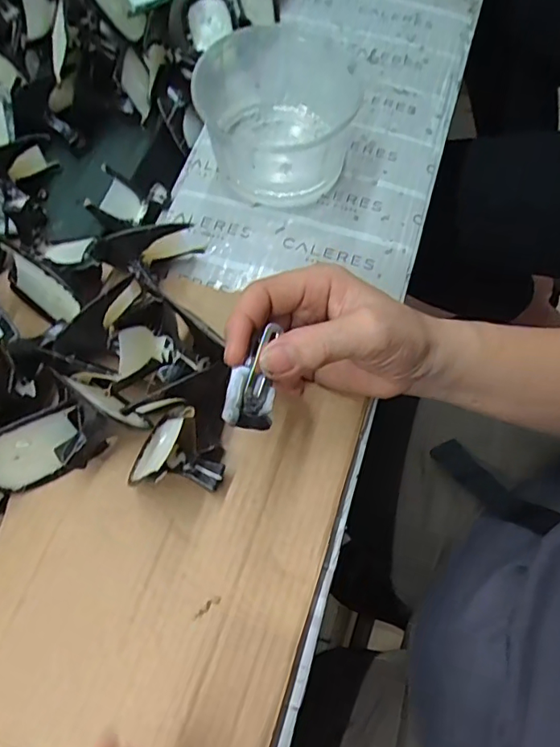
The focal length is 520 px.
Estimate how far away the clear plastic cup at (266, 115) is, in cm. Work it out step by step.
Opposite edges: (276, 23), (276, 208)
Physical span ≈ 14.0 cm
Span in the image = 208 - 23 = 185 px
Distance from the camera = focal length * physical span / span in the image = 520 * 14.0 / 185 = 39.4 cm
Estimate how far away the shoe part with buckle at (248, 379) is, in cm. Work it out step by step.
Opposite edges: (268, 323), (255, 430)
Physical span ≈ 5.6 cm
Span in the image = sqrt((268 - 255)^2 + (430 - 323)^2) = 108 px
Distance from the camera = focal length * physical span / span in the image = 520 * 5.6 / 108 = 27.0 cm
